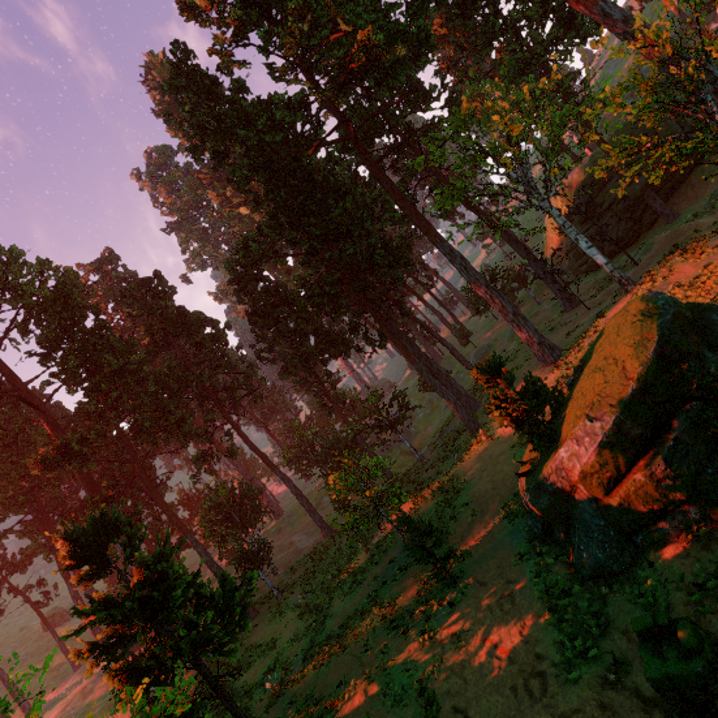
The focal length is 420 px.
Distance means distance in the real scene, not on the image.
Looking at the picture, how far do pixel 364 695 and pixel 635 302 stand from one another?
54.3 ft

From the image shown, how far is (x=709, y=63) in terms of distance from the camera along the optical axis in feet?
46.0

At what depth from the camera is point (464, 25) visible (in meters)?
34.4

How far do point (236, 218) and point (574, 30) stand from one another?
51976mm

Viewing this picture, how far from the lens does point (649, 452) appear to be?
11.5 m

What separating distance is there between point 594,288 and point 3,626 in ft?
347

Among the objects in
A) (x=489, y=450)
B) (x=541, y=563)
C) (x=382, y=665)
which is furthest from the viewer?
(x=489, y=450)

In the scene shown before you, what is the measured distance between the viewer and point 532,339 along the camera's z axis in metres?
27.0

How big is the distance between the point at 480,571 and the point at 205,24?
34.5 m

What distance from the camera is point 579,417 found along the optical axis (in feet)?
40.3

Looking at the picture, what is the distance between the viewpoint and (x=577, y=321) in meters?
30.2

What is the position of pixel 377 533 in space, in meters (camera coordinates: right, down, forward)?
(1.15, 11.38, 27.96)

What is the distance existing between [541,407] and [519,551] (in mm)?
5665

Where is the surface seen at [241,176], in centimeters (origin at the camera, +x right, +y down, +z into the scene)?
(-837, -1300, 2888)

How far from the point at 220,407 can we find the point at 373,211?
21565 millimetres

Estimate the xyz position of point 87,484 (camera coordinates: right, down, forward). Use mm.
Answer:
(-23266, 10653, 35873)

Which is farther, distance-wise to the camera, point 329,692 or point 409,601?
point 409,601

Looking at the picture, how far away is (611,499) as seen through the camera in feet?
40.1

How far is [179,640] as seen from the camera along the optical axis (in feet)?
45.5

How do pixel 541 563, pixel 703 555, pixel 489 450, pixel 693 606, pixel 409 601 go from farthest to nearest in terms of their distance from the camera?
1. pixel 489 450
2. pixel 409 601
3. pixel 541 563
4. pixel 703 555
5. pixel 693 606

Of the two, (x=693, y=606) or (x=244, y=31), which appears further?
(x=244, y=31)

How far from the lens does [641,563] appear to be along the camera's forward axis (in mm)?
12210

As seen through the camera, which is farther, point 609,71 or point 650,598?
point 609,71
